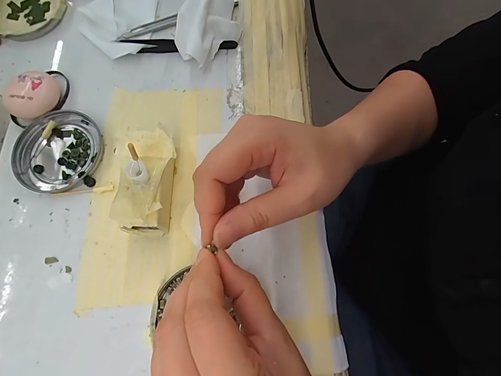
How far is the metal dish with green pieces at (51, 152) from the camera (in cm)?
26.7
